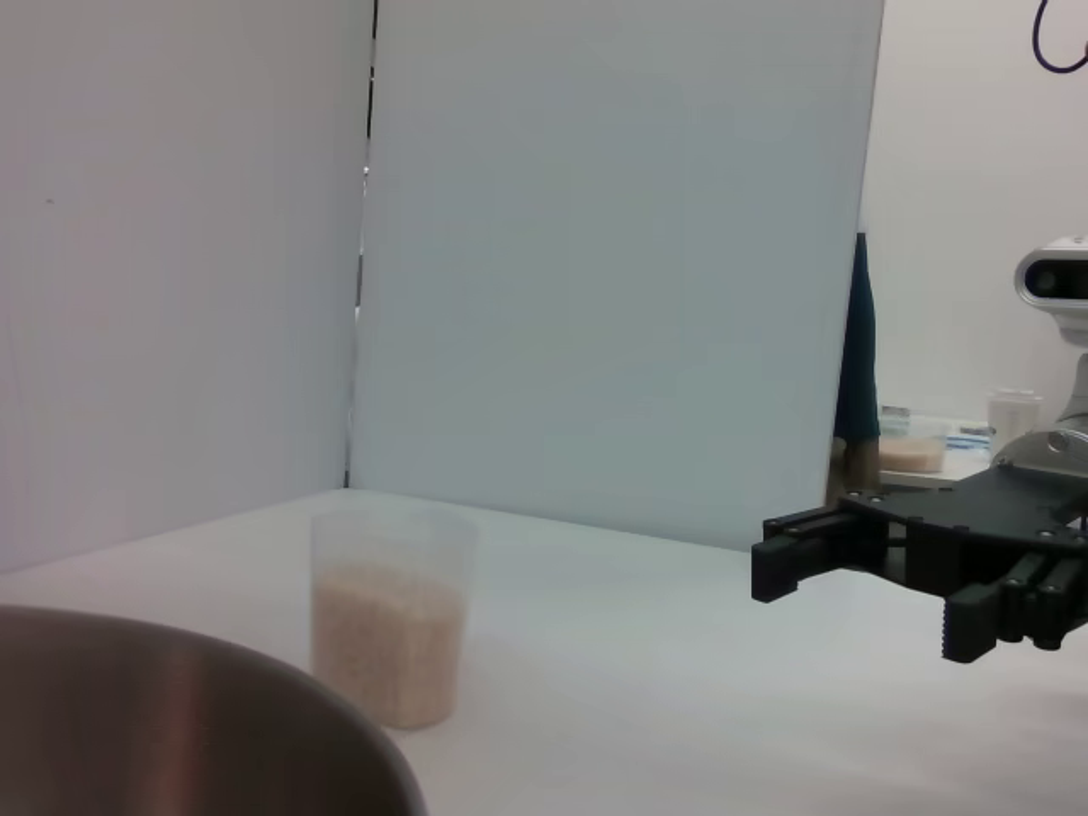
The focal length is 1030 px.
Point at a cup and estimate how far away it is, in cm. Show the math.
Location: (391, 573)
Opposite edges: (311, 618), (464, 618)
Apparent span = 464 - 311 = 153 px
Physical span ≈ 6.1 cm
Distance = focal length × physical span / apparent span = 1030 × 6.1 / 153 = 41.1 cm
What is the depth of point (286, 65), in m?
0.743
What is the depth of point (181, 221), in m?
0.664
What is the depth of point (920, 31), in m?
2.315
